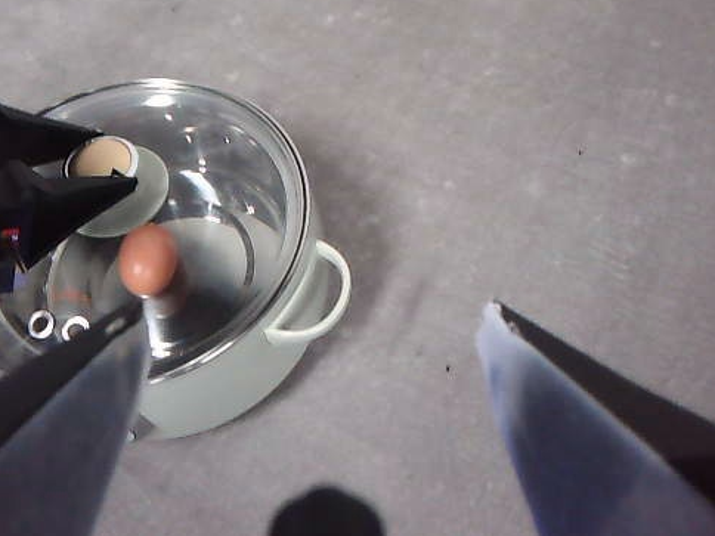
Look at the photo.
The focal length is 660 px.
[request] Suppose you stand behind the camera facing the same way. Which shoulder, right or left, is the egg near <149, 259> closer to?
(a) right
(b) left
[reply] b
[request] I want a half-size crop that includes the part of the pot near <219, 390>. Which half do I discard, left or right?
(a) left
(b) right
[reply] b
